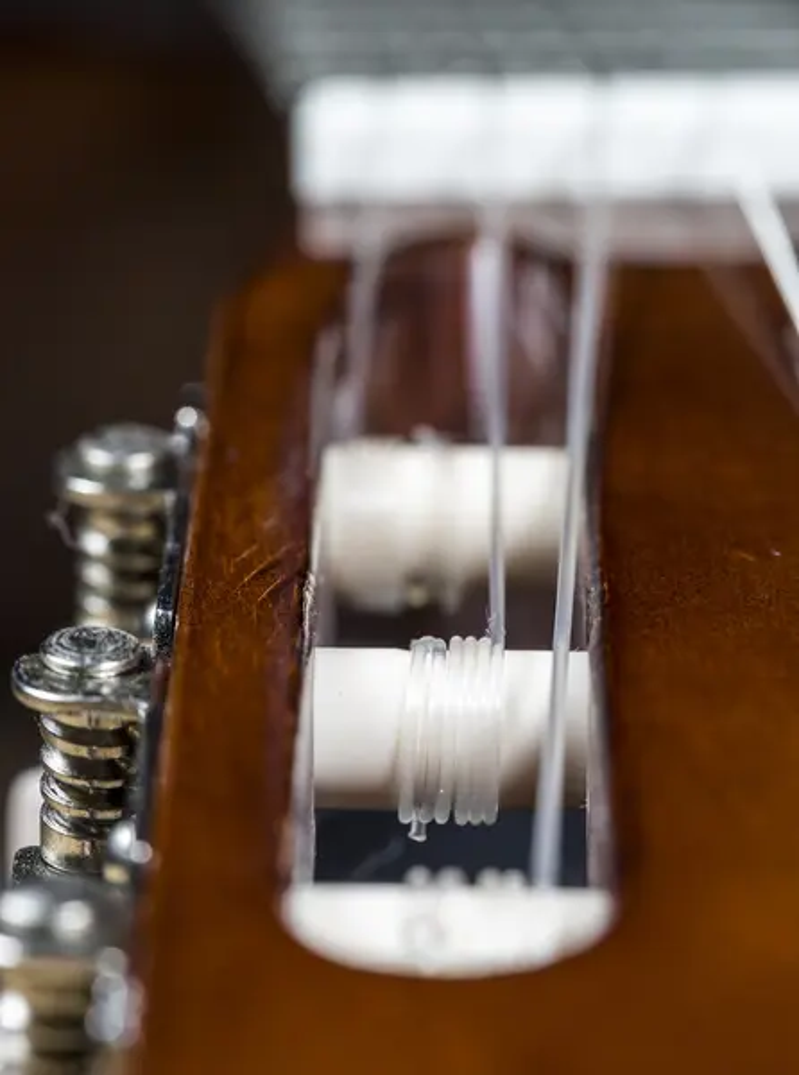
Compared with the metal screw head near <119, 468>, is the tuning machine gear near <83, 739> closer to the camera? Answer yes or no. Yes
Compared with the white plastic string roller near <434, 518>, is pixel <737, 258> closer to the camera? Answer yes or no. No
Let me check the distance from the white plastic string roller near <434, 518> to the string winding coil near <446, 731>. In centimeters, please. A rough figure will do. Approximately 3 cm
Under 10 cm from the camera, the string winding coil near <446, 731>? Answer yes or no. No
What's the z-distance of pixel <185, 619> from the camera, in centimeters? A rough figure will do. Approximately 21 cm
